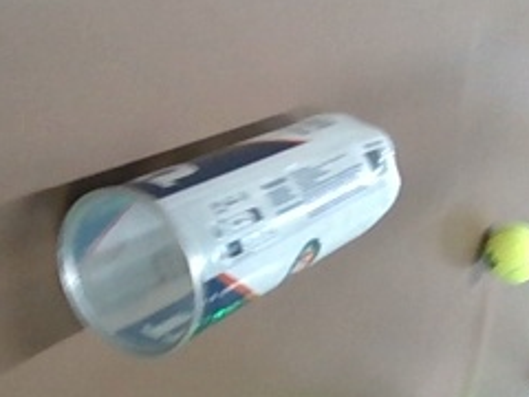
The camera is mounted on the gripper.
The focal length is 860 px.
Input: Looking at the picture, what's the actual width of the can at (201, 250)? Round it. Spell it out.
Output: seven centimetres
